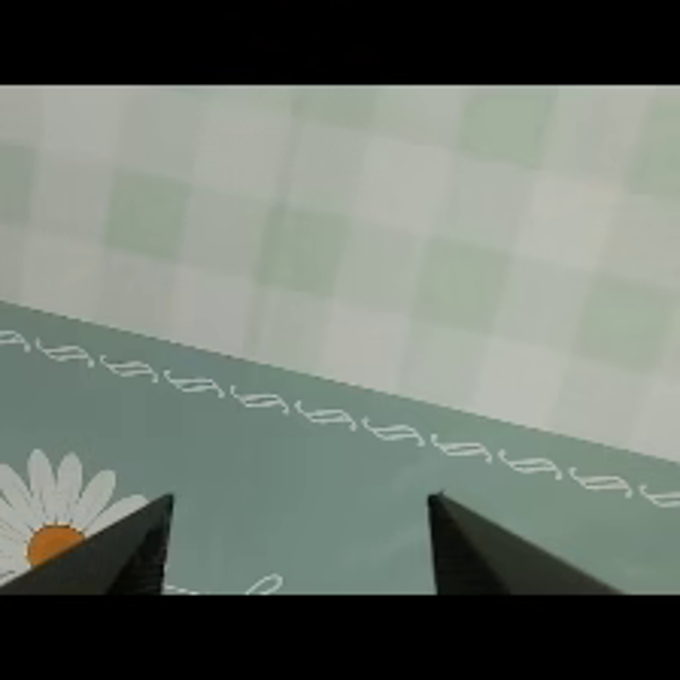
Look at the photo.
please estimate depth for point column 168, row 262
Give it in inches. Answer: 13.8 in.
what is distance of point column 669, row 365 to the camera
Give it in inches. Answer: 13.2 in.
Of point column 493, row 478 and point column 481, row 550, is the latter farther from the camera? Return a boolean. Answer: False
